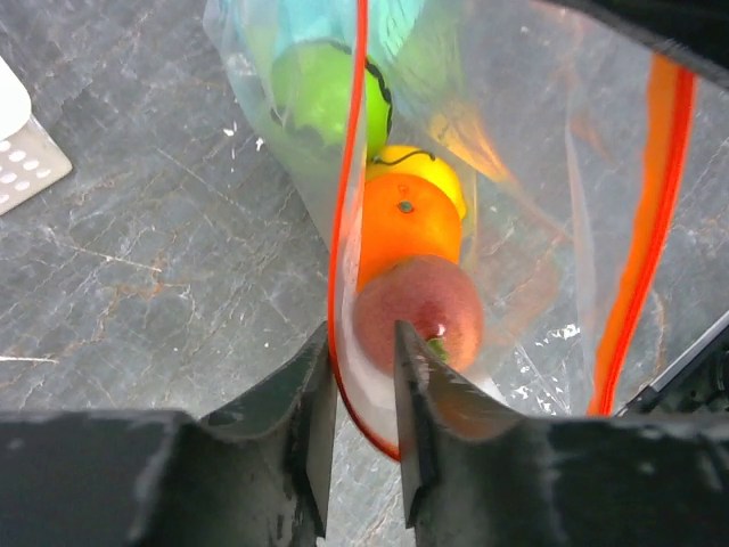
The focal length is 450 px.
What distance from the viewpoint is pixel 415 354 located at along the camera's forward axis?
110mm

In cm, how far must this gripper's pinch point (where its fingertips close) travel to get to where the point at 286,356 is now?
19.2

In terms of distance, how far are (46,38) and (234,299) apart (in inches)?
9.25

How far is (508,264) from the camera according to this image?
14.66 inches

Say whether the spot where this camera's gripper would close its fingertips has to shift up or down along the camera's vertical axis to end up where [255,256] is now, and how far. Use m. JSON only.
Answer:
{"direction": "up", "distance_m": 0.031}

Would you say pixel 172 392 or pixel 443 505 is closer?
pixel 443 505

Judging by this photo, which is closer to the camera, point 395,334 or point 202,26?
point 395,334

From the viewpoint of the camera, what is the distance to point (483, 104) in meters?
0.39

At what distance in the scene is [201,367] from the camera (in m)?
0.31

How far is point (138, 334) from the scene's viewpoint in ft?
1.01

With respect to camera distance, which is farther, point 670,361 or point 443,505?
point 670,361

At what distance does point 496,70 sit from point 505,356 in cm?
25.1

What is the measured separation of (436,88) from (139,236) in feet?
0.87

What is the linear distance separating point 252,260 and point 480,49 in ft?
0.90

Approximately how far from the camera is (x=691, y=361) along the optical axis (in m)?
0.40

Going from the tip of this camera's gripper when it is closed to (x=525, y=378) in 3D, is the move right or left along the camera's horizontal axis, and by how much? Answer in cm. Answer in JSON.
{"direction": "right", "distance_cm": 12.8}

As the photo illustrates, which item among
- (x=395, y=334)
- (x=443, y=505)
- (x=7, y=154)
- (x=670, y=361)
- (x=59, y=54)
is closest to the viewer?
(x=443, y=505)

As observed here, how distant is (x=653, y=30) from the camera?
86 millimetres

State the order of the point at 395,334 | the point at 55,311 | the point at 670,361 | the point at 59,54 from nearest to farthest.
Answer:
the point at 395,334
the point at 55,311
the point at 59,54
the point at 670,361

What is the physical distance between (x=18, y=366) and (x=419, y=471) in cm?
32.0

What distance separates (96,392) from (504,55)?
425 millimetres

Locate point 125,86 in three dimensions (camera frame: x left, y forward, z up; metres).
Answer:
(0.183, 0.328, 0.139)

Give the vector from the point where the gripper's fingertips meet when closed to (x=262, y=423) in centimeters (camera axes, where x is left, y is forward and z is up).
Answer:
(1.5, -7.9, -0.5)

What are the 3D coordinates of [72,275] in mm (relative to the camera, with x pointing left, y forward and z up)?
(207, 305, -2)

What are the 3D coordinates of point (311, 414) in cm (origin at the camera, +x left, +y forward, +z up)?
(1.2, 9.0, -2.9)

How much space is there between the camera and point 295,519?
72mm

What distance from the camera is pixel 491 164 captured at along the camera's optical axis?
0.38 m
